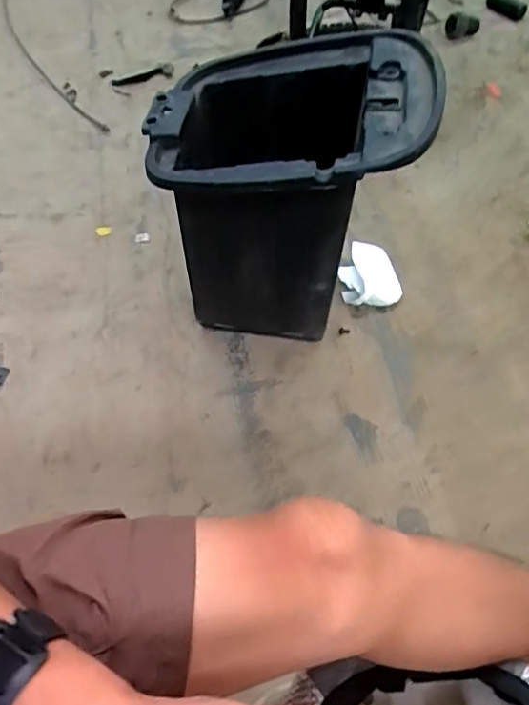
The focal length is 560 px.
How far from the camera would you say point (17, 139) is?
1.048 metres

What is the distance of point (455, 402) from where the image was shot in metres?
0.772

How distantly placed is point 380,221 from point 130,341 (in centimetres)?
45.9

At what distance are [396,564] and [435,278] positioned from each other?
56.3cm

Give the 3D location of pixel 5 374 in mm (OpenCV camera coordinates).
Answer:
(-371, 32, 805)

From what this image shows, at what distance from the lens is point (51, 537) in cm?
38.4

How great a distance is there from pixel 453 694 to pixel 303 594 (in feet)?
0.711

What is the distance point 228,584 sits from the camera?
36.7 cm

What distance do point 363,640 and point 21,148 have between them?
3.327 feet

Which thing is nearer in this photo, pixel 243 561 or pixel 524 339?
pixel 243 561

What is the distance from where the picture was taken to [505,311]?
857 millimetres

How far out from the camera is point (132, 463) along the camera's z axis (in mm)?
731

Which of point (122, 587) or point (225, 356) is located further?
point (225, 356)

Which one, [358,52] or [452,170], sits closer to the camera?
[358,52]

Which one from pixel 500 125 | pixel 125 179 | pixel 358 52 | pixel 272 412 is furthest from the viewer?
pixel 500 125

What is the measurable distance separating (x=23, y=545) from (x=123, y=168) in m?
0.794

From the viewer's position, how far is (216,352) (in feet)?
2.717

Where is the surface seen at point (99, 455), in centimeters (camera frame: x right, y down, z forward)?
(-21.5, 13.5, 73.5)

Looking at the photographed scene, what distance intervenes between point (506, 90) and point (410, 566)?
3.584 feet

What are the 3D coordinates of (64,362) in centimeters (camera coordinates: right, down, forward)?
(-29.4, 1.5, 82.6)

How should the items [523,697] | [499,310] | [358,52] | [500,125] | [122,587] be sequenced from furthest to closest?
[500,125] → [499,310] → [358,52] → [523,697] → [122,587]

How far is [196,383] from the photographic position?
0.798 m

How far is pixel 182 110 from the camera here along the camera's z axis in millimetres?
627
